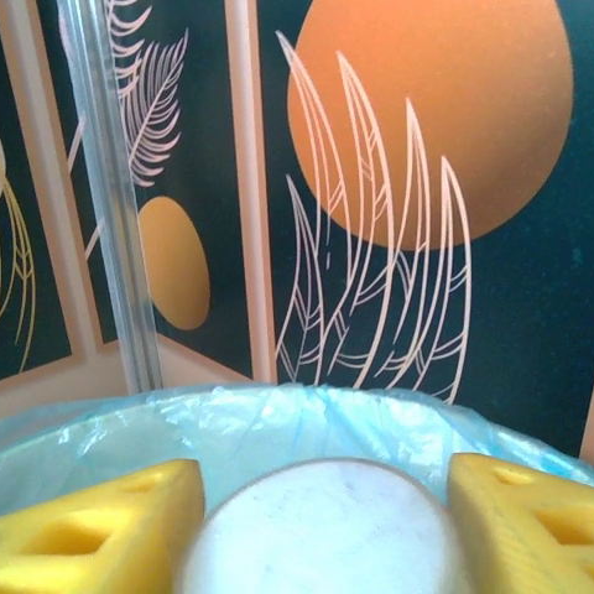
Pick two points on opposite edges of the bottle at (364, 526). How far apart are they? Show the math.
Actual size ≈ 3.6 cm
Endpoints: (204, 526), (453, 526)
Size in the image = 453 − 204 = 249 px
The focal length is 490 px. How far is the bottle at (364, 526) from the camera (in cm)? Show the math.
Depth = focal length × actual size / size in the image = 490 × 3.6 / 249 = 7.1 cm
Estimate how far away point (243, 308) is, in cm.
55.8
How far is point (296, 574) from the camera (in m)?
0.063
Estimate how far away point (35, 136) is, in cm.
57.8
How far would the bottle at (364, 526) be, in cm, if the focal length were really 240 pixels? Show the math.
Depth = focal length × actual size / size in the image = 240 × 3.6 / 249 = 3.5 cm
